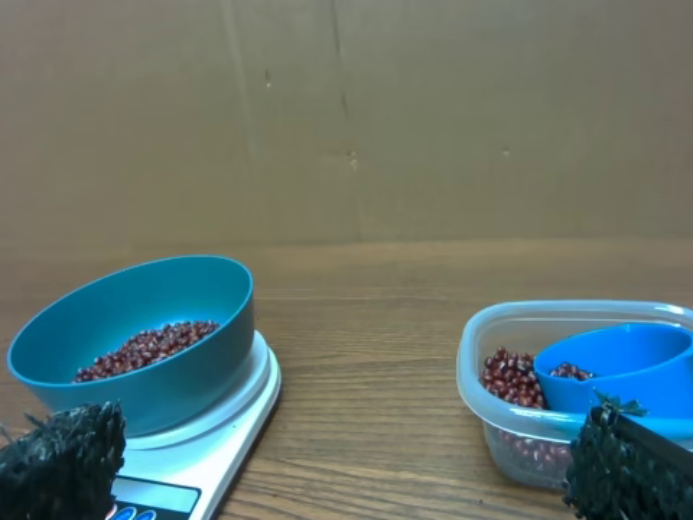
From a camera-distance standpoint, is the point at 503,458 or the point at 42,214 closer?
the point at 503,458

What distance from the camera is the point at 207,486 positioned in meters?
0.29

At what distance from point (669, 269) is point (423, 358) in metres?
0.30

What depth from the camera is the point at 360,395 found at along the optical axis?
0.38 meters

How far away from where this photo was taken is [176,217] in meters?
0.72

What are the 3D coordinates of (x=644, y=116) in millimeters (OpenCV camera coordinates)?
(329, -159, 506)

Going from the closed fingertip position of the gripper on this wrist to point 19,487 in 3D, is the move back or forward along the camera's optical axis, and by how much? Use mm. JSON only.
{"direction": "back", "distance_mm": 28}

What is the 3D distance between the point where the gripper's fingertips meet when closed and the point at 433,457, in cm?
24.5

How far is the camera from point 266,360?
37.5cm

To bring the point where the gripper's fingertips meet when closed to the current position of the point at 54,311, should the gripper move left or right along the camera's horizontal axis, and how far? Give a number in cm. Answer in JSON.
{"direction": "left", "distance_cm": 22.7}

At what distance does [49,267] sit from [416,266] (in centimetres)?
56.6

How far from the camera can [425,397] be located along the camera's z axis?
364 millimetres

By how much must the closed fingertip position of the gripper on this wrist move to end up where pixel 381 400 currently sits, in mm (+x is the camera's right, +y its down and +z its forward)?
(27, 76, 273)

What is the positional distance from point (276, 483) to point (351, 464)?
51 millimetres

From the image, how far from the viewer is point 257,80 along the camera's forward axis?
1.964 feet

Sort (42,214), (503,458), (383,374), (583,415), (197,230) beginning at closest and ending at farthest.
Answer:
(583,415)
(503,458)
(383,374)
(197,230)
(42,214)

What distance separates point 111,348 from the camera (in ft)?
1.29

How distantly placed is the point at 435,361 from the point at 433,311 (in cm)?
8.3

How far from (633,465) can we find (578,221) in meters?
0.56

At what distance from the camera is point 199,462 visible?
1.012 ft

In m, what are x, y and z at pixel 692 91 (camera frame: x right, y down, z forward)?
(0.367, -0.179, 0.485)

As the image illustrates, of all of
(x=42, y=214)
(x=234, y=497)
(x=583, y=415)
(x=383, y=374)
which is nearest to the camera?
(x=583, y=415)

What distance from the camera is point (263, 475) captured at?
0.32m

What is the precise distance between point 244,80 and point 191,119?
0.327ft

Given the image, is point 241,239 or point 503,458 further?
point 241,239

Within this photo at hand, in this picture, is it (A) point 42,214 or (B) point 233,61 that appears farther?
(A) point 42,214

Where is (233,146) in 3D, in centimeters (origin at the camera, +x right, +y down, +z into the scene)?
(-15.6, -15.7, 64.7)
